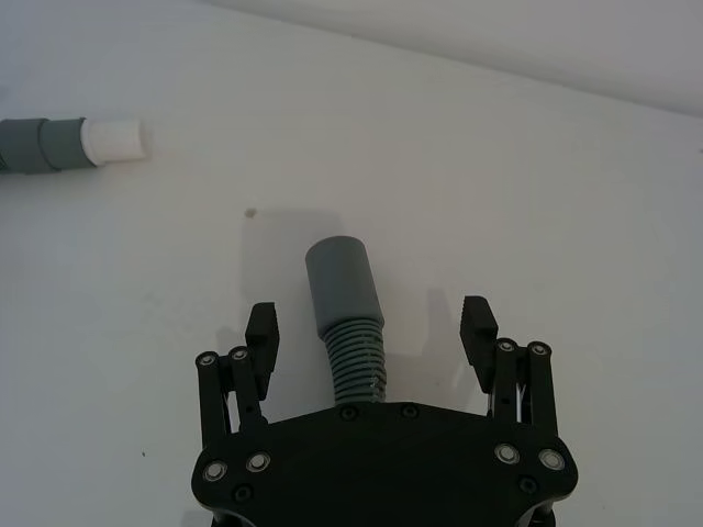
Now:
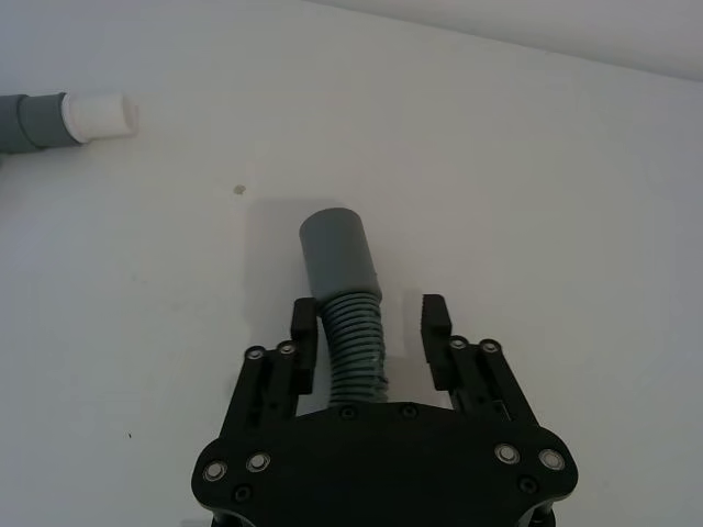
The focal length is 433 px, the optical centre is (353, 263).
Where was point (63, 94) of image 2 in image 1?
[82, 119]
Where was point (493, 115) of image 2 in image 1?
[490, 143]
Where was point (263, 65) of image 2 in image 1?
[270, 92]
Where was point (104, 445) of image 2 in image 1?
[117, 457]
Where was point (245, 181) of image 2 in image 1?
[255, 204]
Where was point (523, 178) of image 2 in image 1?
[518, 203]
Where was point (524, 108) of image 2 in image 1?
[519, 136]
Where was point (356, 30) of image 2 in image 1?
[359, 60]
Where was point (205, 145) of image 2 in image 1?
[216, 168]
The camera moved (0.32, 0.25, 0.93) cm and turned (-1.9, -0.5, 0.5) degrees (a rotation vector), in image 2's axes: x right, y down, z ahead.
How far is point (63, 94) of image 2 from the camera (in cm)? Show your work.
In image 1: (82, 119)
Lens distortion: small
Without the rotation = (82, 119) rotated by (1.9, 0.5, -0.5) degrees = (83, 106)
Parallax in x = 83 - 63 = 20 px
Pixels from centre = 83 - 353 = -270 px
Depth = (focal length * move right - pixels from centre * move ahead) / parallax = (433 * 0.32 - (-270) * 0.93) / 20 = (138.56 - (-251.1)) / 20 = 389.66 / 20 = 19.5 cm
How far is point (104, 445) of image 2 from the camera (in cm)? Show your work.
In image 1: (117, 457)
Lens distortion: small
Without the rotation = (117, 457) rotated by (1.9, 0.5, -0.5) degrees = (127, 441)
Parallax in x = 127 - 104 = 23 px
Pixels from centre = 127 - 353 = -226 px
Depth = (focal length * move right - pixels from centre * move ahead) / parallax = (433 * 0.32 - (-226) * 0.93) / 23 = (138.56 - (-210.18)) / 23 = 348.74 / 23 = 15.2 cm
